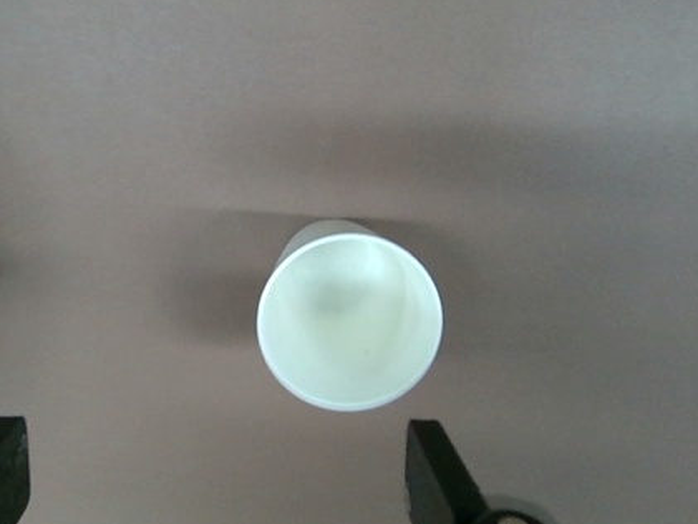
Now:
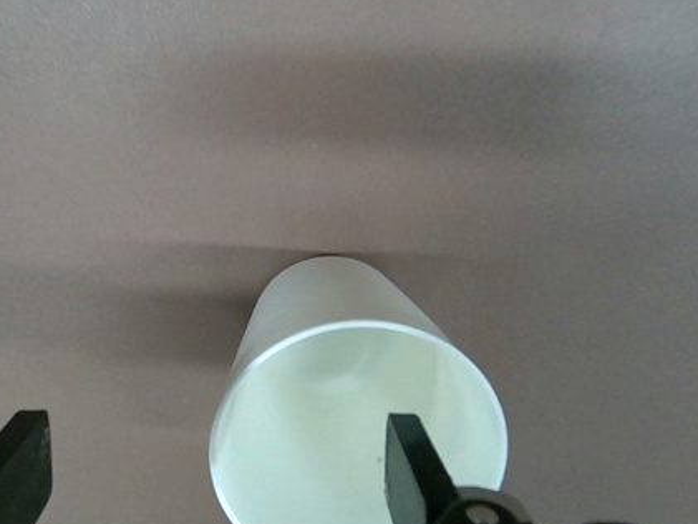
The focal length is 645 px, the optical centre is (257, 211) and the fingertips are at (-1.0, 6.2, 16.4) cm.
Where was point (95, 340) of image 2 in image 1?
[168, 279]
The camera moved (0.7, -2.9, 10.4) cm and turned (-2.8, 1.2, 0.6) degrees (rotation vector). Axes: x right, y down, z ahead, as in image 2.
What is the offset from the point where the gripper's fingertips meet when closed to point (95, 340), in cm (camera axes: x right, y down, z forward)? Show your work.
In image 1: (168, 279)
Lens distortion: small
Without the rotation = (168, 279) rotated by (2.8, -1.2, -0.6) degrees = (155, 248)
Parallax in y = 248 - 340 = -92 px
Pixels from centre = 248 - 211 = 37 px
Depth = (focal length * move down - pixels from centre * move ahead) / parallax = (645 * (-2.9) - 37 * 10.4) / (-92) = (-1870.5 - 384.8) / (-92) = -2255.3 / (-92) = 24.5 cm
Right of the camera = (x - centre x) * depth / focal length = (95 - 257) * 24.5 / 645 = -6.2 cm
Down from the camera = (y - centre y) * depth / focal length = (340 - 211) * 24.5 / 645 = 4.9 cm
Offset = (right, down, depth) - fingertips = (-6.2, 4.9, 24.5) - (-1.0, 6.2, 16.4) = (-5.2, -1.3, 8.1) cm
If I closed now, would that point be between the fingertips? no
